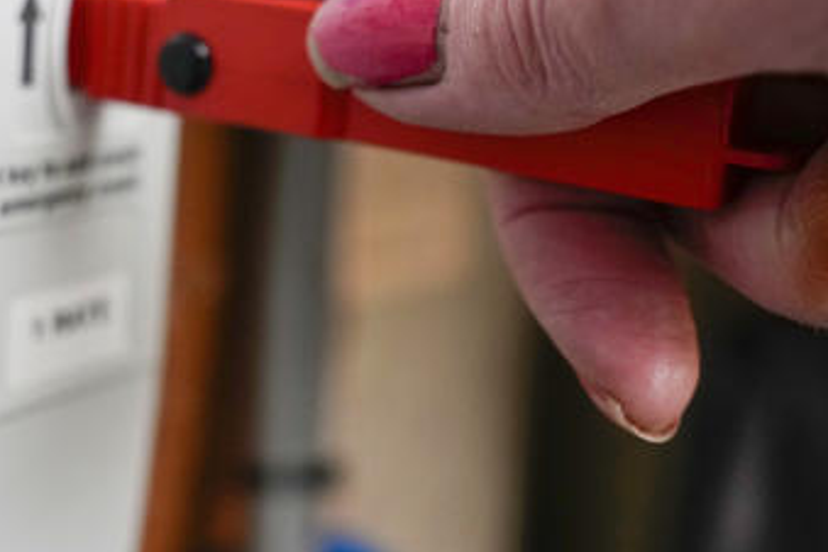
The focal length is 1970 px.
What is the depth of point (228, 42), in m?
0.198
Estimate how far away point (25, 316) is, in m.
0.211
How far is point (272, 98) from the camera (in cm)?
19.5
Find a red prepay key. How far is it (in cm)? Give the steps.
Location: (296, 101)
Opposite edges: (72, 32), (785, 169)
Apparent size = √((785 - 72)² + (169 - 32)²) = 726 px
Actual size ≈ 7.2 cm
Depth = focal length × actual size / apparent size = 1970 × 7.2 / 726 = 19.5 cm
